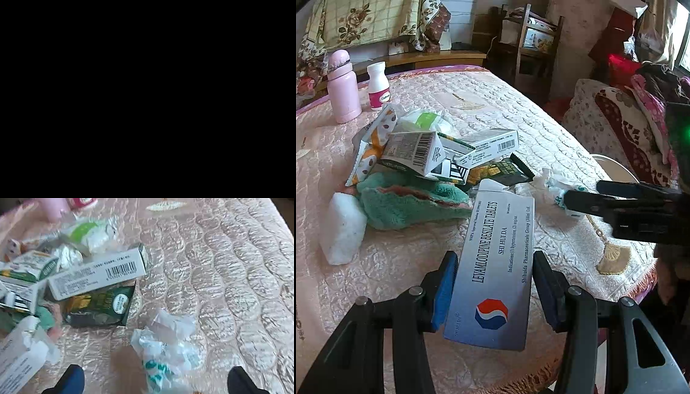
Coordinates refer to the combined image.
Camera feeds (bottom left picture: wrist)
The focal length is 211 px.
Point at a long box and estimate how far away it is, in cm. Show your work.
Pixel: (98, 274)
Opposite edges: (94, 259), (103, 287)
Size in the image = sqrt((103 - 94)^2 + (287 - 259)^2) = 29 px
Actual size: about 2.9 cm
Distance = focal length * actual size / size in the image = 211 * 2.9 / 29 = 21.1 cm
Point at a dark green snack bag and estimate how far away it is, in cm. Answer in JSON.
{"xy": [98, 310], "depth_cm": 18.3}
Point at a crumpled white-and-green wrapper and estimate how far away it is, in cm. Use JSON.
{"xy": [167, 358], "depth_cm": 13.9}
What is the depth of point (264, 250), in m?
0.212
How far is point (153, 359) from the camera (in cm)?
13.7
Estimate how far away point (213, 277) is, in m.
0.207
